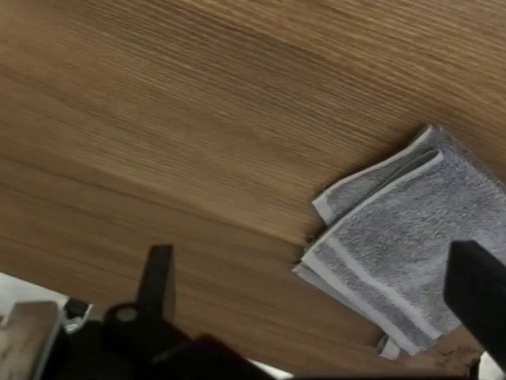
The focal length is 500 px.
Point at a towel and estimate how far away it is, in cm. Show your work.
Location: (425, 199)
Edge pixels: (354, 309), (492, 176)
Size in the image = √((492 − 354)² + (309 − 176)²) = 192 px
Real size ≈ 18.6 cm
Distance from the camera = focal length × real size / size in the image = 500 × 18.6 / 192 = 48.4 cm
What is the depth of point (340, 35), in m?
0.400
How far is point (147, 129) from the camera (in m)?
0.463
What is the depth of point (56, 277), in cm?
55.9
